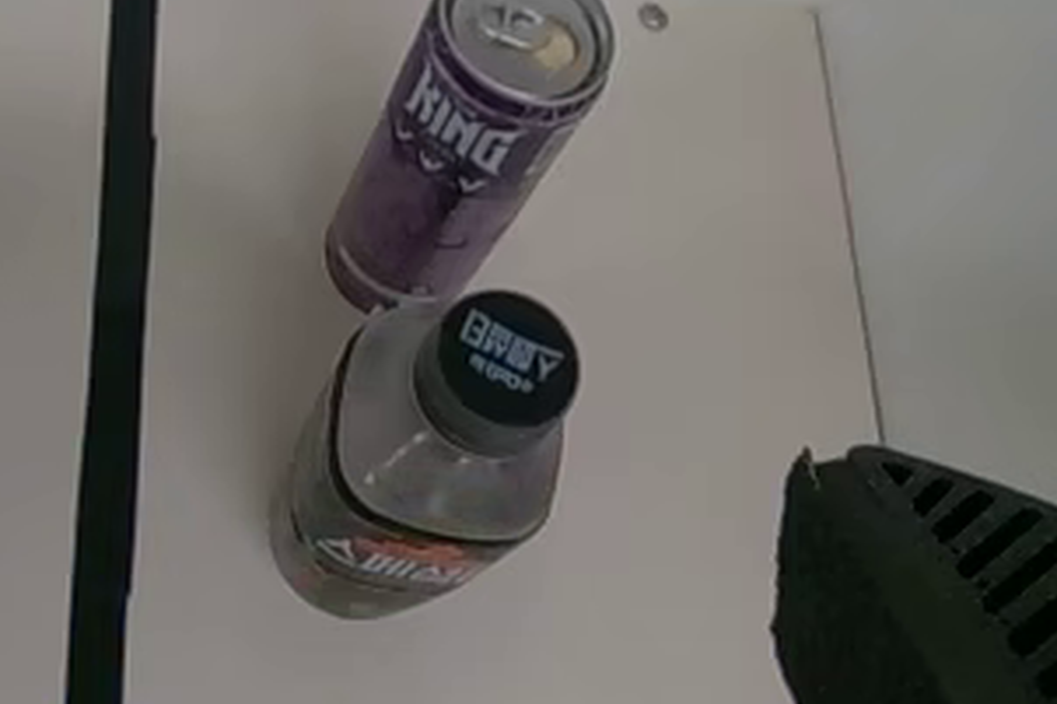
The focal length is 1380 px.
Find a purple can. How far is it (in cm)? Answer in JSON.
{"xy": [502, 75], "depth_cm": 39.7}
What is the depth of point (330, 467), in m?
0.386
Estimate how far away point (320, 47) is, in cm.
56.5
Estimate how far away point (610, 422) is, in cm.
53.8
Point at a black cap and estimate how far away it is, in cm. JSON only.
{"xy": [495, 355], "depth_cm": 34.6}
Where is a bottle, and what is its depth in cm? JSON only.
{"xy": [425, 467], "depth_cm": 36.4}
